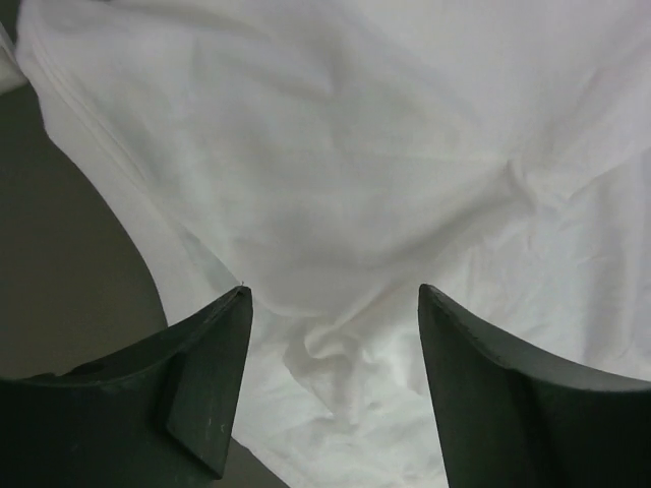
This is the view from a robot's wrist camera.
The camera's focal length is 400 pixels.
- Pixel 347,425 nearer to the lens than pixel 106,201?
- No.
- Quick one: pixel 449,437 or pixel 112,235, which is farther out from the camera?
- Pixel 112,235.
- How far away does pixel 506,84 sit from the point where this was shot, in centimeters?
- About 18.0 centimeters.
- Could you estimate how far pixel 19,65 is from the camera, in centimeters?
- About 16.6 centimeters.
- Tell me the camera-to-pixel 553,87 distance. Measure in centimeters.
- About 18.1 centimeters.
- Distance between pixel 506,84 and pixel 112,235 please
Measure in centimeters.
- About 20.0 centimeters.
